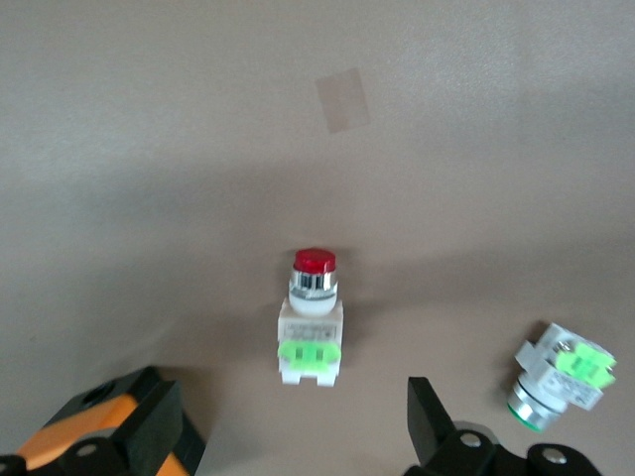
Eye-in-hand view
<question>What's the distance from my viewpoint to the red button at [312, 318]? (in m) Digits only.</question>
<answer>0.215</answer>
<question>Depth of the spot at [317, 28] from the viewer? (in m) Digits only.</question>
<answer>0.198</answer>
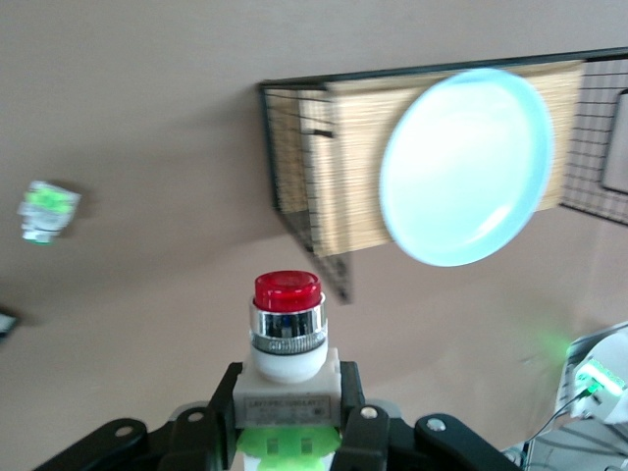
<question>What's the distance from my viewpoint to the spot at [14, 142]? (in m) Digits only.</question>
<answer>0.386</answer>
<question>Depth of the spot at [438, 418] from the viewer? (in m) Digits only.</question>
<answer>0.109</answer>
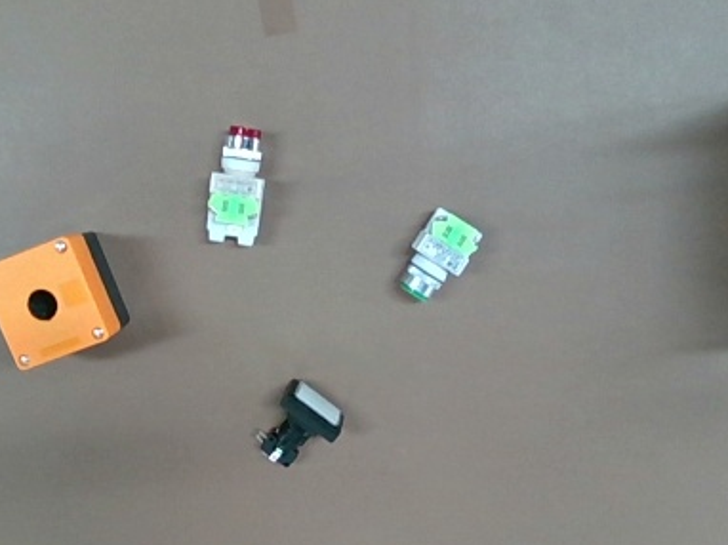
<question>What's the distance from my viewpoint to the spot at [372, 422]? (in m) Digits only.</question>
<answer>0.579</answer>
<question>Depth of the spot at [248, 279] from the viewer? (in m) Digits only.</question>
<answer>0.559</answer>
